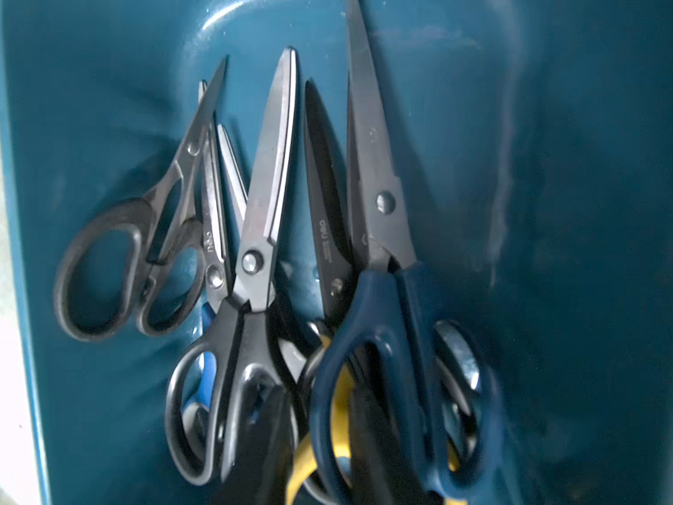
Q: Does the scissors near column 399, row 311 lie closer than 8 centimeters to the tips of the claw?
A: yes
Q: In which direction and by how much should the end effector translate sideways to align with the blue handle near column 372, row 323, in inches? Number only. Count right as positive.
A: 0.8
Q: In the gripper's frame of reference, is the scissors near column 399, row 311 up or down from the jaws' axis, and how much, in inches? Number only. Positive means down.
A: -1.0
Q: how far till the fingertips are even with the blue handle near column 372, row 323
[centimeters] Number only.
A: 0.7
